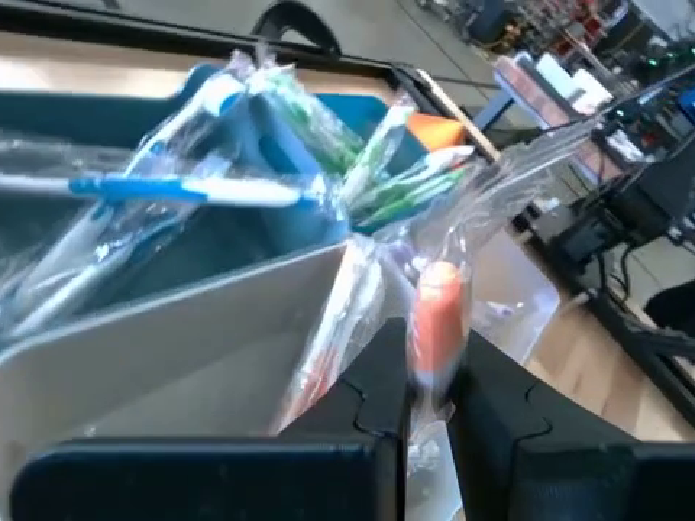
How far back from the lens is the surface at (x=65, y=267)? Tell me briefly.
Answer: Somewhere near 20.8 centimetres.
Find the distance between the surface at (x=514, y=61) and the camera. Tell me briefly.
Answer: Looks like 163.5 centimetres.
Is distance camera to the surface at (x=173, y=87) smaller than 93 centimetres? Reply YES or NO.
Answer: YES
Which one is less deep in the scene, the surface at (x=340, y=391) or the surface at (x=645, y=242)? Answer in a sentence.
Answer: That's the surface at (x=340, y=391).
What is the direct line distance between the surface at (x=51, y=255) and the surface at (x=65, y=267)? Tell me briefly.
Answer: Around 0.8 centimetres.
